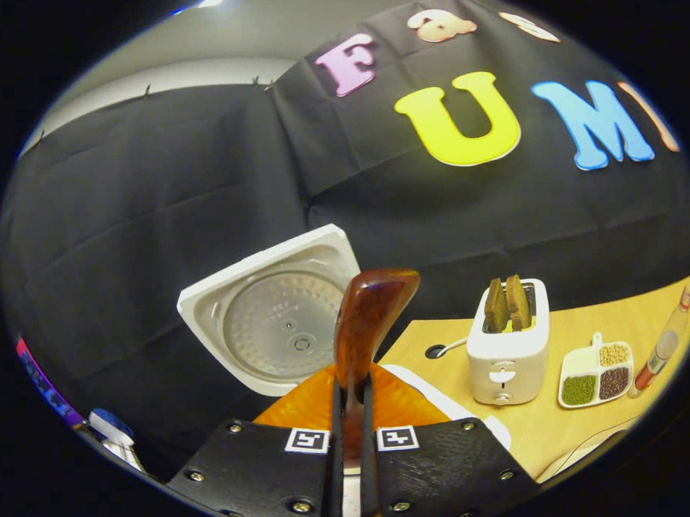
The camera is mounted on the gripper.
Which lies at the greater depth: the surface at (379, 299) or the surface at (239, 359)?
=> the surface at (239, 359)
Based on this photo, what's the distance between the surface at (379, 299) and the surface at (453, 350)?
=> 53.4 centimeters
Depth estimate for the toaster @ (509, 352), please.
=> 23.8 centimeters
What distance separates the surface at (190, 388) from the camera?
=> 66.3 centimeters
